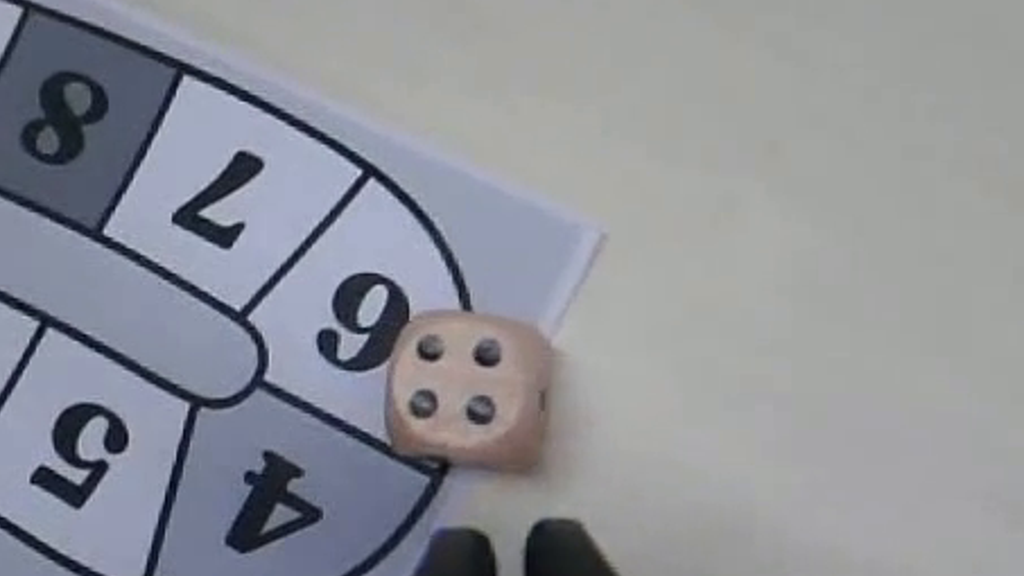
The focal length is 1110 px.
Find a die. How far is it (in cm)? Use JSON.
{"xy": [469, 394], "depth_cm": 21.4}
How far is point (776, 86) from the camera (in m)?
0.244
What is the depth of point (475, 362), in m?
0.215
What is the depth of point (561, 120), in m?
0.251
